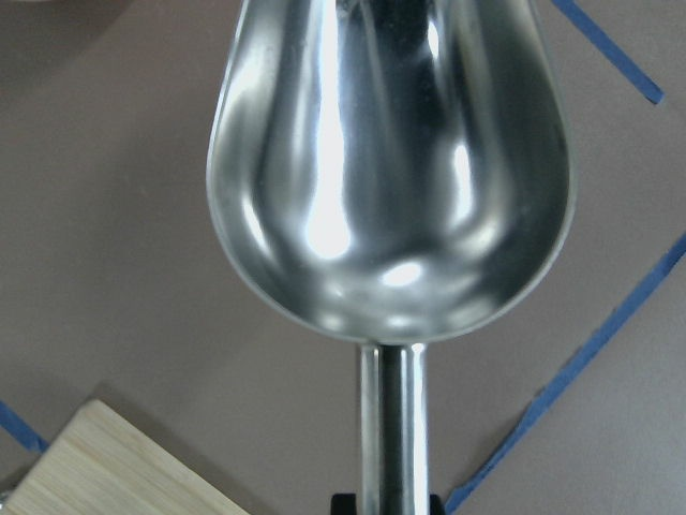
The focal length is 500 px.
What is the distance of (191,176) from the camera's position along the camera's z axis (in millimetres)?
283

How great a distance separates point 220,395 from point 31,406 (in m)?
0.104

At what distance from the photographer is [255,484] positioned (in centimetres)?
28.5

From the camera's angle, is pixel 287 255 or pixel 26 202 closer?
pixel 287 255

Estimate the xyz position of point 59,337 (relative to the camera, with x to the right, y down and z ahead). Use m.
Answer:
(-0.160, 0.046, 0.278)

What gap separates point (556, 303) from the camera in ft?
0.976

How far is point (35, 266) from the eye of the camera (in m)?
0.277

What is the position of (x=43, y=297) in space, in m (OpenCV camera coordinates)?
(-0.169, 0.023, 0.277)

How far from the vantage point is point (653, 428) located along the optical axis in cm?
30.1

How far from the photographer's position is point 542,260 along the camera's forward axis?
0.125m

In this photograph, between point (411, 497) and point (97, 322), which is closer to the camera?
point (411, 497)

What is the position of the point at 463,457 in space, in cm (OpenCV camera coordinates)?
(7.1, 11.9, 29.3)

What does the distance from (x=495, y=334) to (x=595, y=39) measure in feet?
0.620

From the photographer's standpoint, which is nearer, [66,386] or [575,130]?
[66,386]

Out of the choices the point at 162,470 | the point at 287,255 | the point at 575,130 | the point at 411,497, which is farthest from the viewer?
the point at 575,130

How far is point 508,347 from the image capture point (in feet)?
0.969

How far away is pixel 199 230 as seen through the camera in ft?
0.930

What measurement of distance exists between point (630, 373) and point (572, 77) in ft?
0.600

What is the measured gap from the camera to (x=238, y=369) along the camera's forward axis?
0.935 ft

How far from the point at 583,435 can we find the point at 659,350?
0.070m

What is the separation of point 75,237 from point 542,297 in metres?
0.273

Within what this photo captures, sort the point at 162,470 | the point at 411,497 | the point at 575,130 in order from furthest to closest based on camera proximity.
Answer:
the point at 575,130 → the point at 162,470 → the point at 411,497

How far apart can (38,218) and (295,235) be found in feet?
0.716
